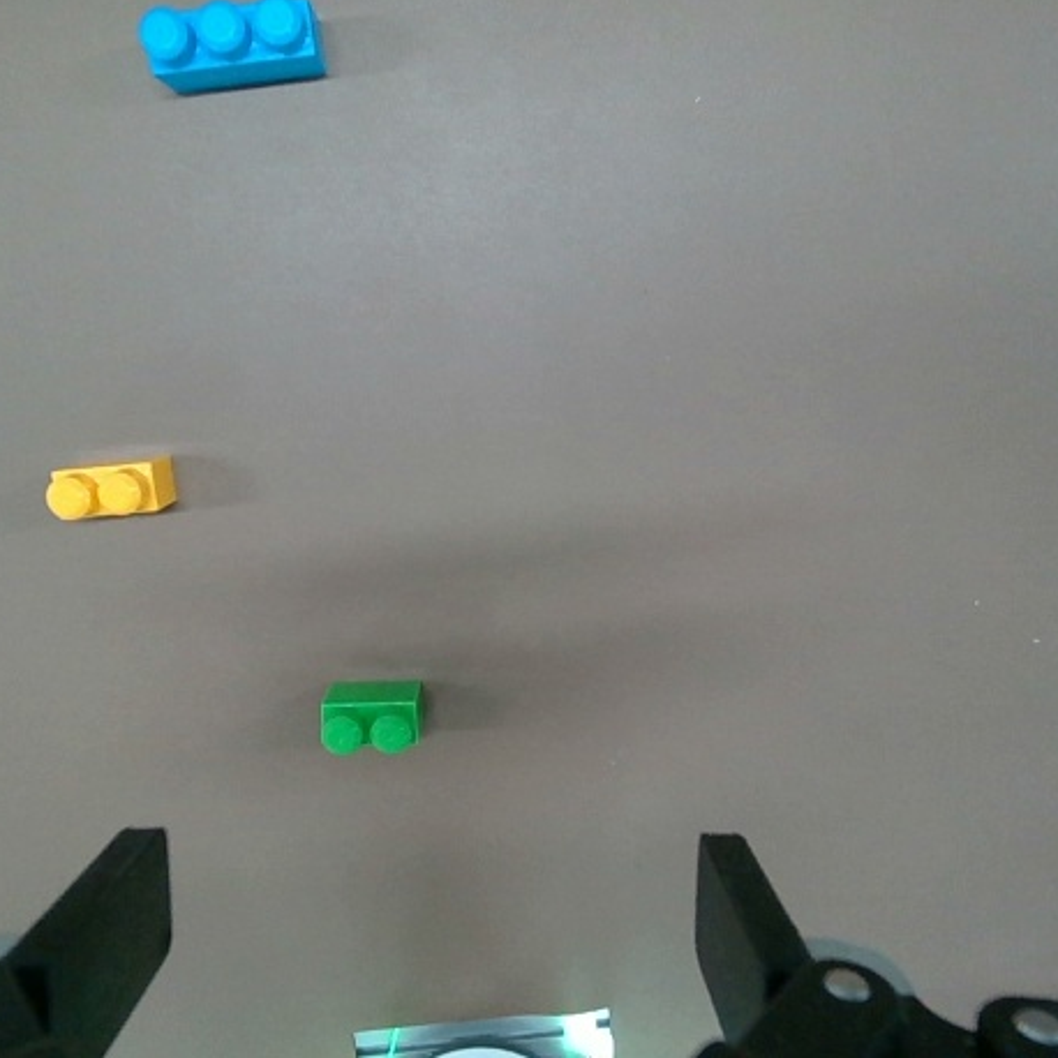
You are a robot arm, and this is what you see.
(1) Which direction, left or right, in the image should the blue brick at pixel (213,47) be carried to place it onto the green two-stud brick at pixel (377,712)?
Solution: right
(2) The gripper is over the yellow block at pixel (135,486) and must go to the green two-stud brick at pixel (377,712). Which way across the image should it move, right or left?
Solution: right
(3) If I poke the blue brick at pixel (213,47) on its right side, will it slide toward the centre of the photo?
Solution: no
